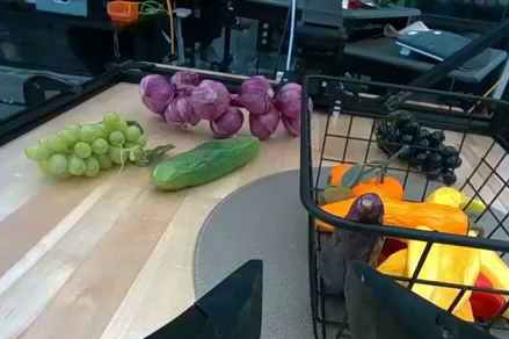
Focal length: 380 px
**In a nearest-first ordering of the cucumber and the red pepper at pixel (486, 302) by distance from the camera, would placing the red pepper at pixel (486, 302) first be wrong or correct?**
correct

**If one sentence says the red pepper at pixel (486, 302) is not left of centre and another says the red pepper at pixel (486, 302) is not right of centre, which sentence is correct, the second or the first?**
the first

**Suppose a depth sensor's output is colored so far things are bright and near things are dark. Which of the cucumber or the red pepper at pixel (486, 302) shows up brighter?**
the cucumber

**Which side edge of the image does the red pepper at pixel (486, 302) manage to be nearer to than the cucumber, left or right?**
right

